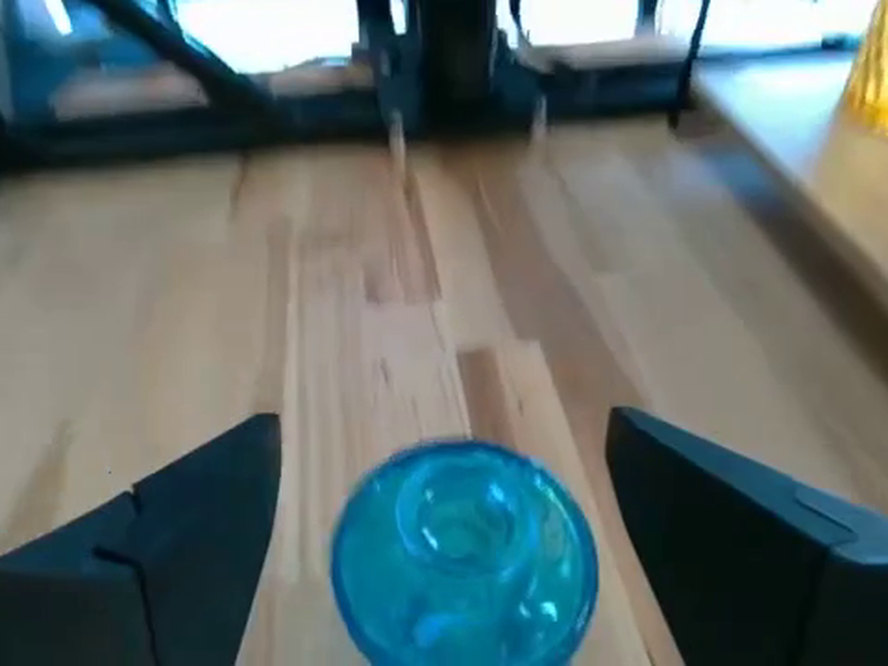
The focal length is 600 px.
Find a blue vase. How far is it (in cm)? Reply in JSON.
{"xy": [465, 572], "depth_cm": 14.3}
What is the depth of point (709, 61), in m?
0.44
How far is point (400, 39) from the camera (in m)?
0.48
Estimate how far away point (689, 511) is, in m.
0.08
